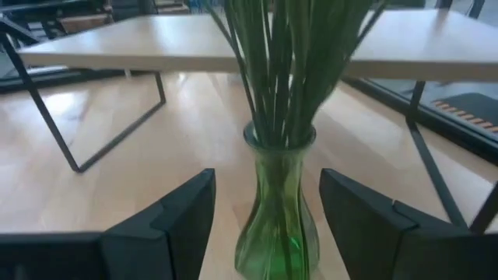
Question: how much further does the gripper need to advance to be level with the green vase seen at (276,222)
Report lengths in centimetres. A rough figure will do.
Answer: Approx. 3 cm.

